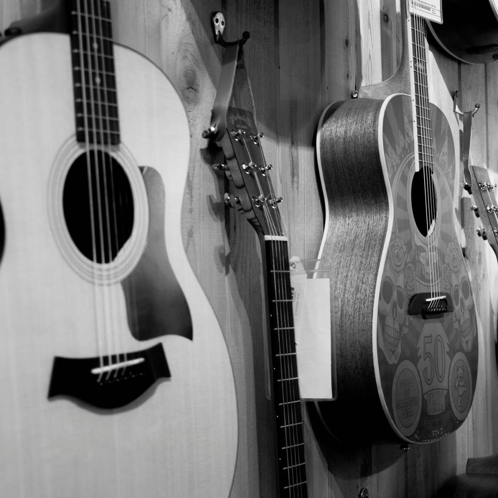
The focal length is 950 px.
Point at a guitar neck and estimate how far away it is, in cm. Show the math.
Pixel: (421, 90)
Edge pixels: (413, 14), (426, 166)
Apparent size = √((426 − 413)² + (166 − 14)²) = 153 px
Real size ≈ 25.1 cm
Depth = focal length × real size / apparent size = 950 × 25.1 / 153 = 155.8 cm
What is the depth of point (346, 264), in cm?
143.7
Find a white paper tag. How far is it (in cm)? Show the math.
Pixel: (312, 333)
Edge pixels: (296, 258), (317, 398)
Apparent size = √((317 − 296)² + (398 − 258)²) = 142 px
Real size ≈ 20.0 cm
Depth = focal length × real size / apparent size = 950 × 20.0 / 142 = 133.8 cm
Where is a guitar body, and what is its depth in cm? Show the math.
Pixel: (388, 278)
Edge pixels: (373, 98), (413, 442)
Apparent size = √((413 − 373)² + (442 − 98)²) = 346 px
Real size ≈ 53.0 cm
Depth = focal length × real size / apparent size = 950 × 53.0 / 346 = 145.5 cm
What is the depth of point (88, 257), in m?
1.047
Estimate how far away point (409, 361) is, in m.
1.443
